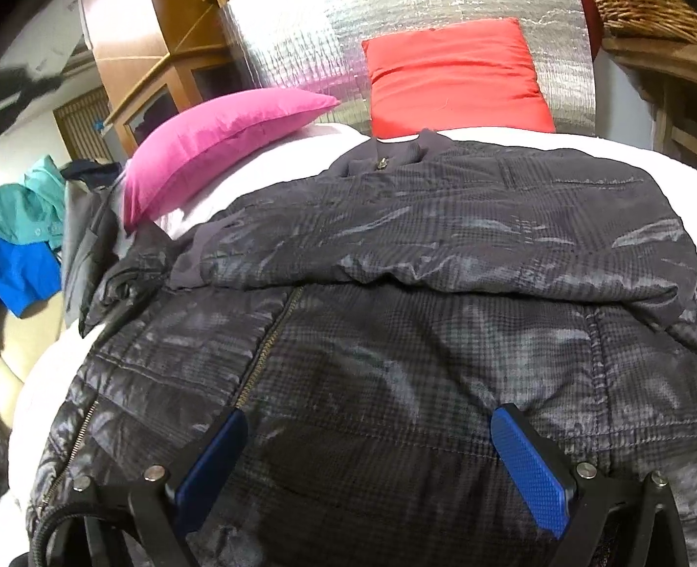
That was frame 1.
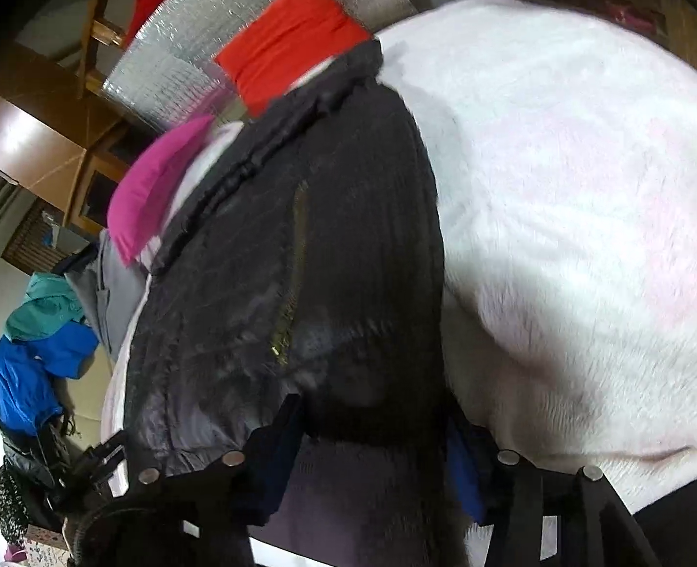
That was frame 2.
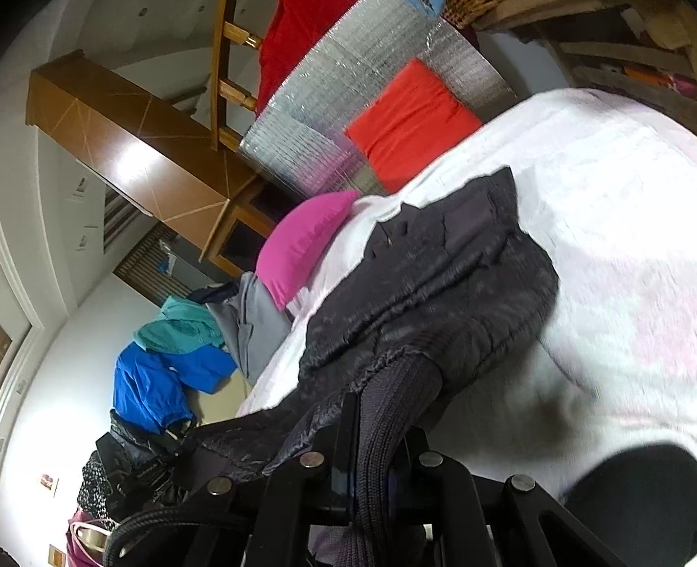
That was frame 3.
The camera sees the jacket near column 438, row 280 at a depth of 338 millimetres.
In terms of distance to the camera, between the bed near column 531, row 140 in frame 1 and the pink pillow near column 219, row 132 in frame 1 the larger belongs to the pink pillow.
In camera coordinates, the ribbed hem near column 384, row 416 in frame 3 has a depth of 93 millimetres.
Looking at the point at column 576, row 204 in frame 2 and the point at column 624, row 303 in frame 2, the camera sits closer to the point at column 624, row 303 in frame 2.
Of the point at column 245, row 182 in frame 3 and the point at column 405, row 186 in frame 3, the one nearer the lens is the point at column 405, row 186 in frame 3.
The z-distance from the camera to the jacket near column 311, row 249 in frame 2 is 168 millimetres.
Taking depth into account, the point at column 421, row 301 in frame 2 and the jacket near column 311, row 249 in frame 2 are 77 millimetres apart.
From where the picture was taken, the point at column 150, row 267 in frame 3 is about 4049 millimetres away.
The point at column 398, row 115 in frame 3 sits 859 millimetres from the camera.
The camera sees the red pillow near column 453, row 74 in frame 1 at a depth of 466 millimetres.
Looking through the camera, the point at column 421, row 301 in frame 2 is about 114 millimetres away.
